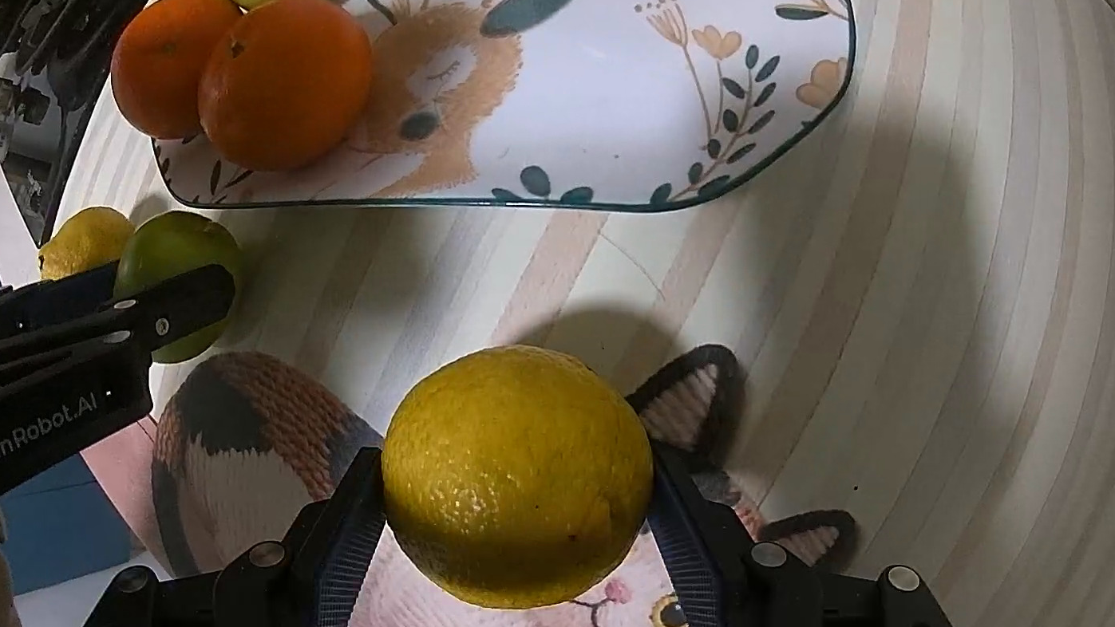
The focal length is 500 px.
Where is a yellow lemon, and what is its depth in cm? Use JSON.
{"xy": [516, 463], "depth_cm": 8.5}
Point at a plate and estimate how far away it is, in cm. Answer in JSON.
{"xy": [658, 84], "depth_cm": 13.0}
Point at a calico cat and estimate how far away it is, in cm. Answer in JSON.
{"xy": [255, 441], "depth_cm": 17.6}
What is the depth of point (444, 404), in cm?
9.4
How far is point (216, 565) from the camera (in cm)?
18.5
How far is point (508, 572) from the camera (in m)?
0.086
